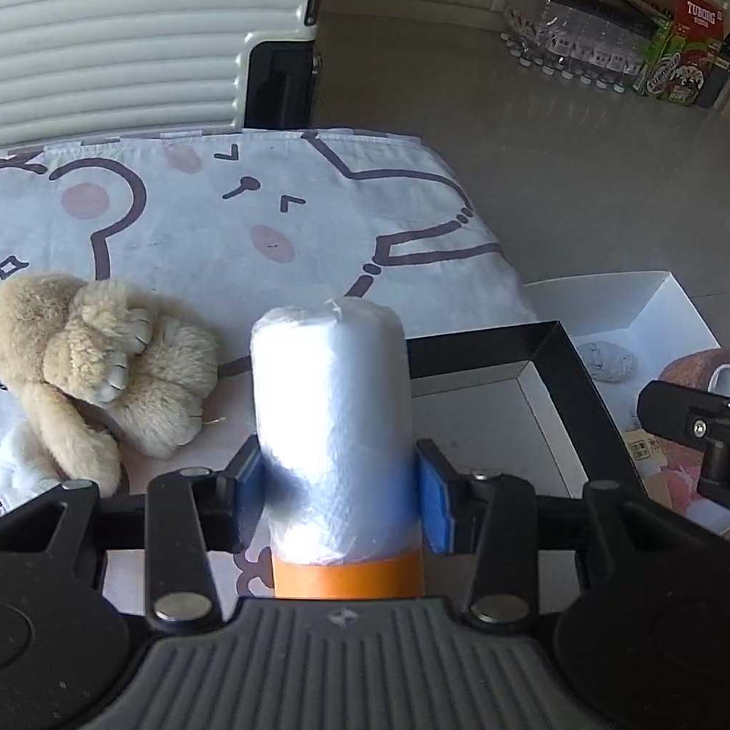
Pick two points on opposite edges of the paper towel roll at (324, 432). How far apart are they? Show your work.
Physical size ≈ 3.8 cm
Edges: (259, 437), (411, 426)
Apparent size = √((411 − 259)² + (437 − 426)²) = 152 px
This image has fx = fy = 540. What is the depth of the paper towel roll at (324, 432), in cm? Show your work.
Depth = focal length × physical size ÷ apparent size = 540 × 3.8 ÷ 152 = 13.5 cm
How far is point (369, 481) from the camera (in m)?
0.125
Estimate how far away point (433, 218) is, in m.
0.491
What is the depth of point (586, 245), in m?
0.804
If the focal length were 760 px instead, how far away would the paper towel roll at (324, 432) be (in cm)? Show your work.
Depth = focal length × physical size ÷ apparent size = 760 × 3.8 ÷ 152 = 19.0 cm
